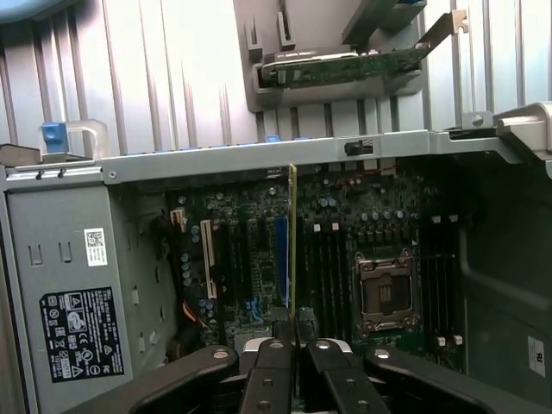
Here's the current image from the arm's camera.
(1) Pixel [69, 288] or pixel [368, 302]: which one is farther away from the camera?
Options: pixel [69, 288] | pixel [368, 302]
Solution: pixel [368, 302]
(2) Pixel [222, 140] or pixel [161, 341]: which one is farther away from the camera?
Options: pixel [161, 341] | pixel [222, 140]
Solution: pixel [222, 140]
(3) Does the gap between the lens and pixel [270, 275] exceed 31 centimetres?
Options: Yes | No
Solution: Yes
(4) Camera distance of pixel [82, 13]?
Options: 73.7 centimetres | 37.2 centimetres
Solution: 37.2 centimetres
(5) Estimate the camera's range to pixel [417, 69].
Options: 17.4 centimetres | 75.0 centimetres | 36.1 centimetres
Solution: 36.1 centimetres
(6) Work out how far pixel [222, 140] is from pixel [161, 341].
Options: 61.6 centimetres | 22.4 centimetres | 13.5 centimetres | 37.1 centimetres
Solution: 22.4 centimetres
